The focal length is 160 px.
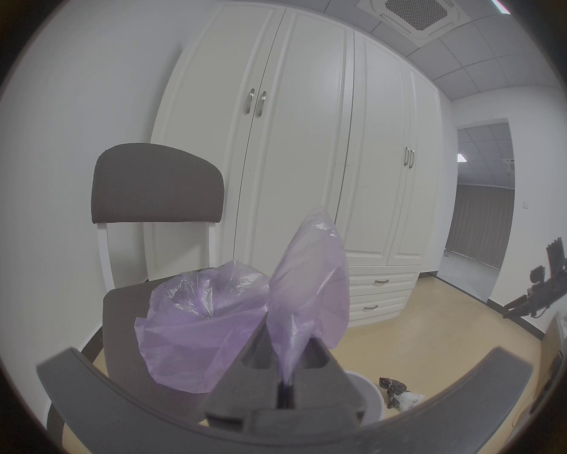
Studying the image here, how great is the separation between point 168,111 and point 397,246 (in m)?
1.265

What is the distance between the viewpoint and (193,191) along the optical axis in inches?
16.26

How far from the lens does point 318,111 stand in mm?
532

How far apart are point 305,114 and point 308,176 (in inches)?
9.95

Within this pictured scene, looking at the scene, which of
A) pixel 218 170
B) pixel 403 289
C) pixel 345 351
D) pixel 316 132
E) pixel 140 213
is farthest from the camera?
pixel 403 289

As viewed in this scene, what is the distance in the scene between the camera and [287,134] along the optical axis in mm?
535

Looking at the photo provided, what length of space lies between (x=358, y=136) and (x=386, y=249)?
0.584 m

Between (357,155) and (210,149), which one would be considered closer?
(210,149)

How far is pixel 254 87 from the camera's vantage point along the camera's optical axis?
469 millimetres

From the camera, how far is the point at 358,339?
2.398ft

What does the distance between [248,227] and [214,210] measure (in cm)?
14.6

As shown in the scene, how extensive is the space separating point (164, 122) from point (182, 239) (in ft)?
1.544

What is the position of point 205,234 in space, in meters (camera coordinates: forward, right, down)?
(0.547, -0.293, 0.029)

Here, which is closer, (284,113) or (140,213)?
(140,213)

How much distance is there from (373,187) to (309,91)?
507mm

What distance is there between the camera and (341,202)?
0.631m

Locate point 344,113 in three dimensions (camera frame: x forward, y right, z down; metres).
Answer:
(0.548, 0.260, -0.489)

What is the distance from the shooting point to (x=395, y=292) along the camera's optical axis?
828 mm

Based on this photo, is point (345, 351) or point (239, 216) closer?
point (239, 216)

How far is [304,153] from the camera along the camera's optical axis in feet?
1.842

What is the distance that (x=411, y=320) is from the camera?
86.8cm

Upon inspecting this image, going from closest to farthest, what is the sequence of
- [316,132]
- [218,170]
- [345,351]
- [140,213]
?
[140,213], [218,170], [316,132], [345,351]

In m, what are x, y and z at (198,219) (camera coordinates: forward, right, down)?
(0.450, -0.267, -0.025)
